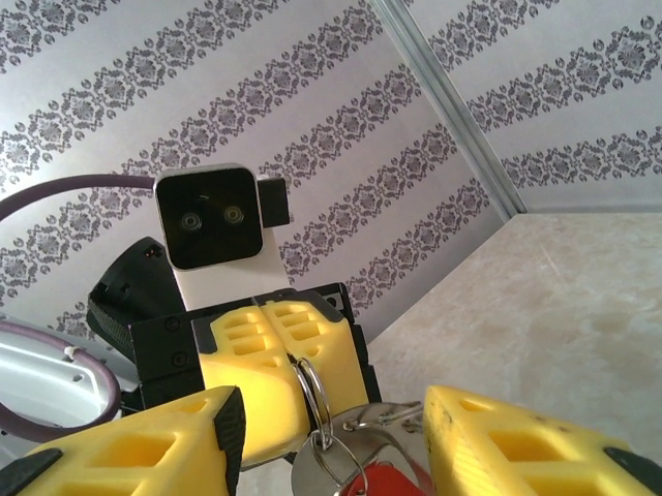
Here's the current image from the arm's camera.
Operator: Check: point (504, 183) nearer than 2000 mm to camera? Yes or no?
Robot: yes
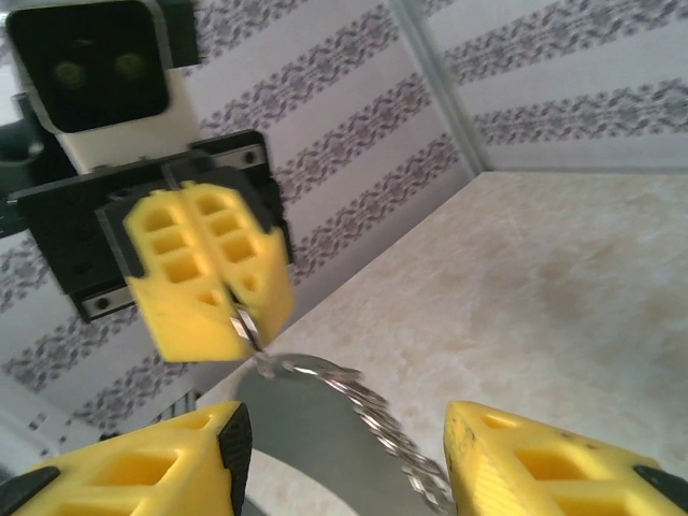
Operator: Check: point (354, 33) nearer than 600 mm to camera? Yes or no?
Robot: no
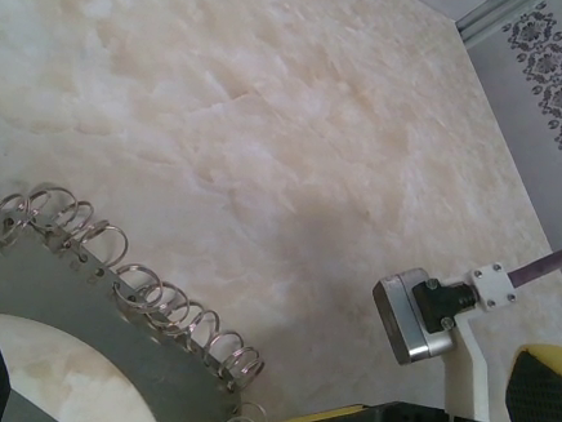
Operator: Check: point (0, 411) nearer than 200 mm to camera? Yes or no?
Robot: yes
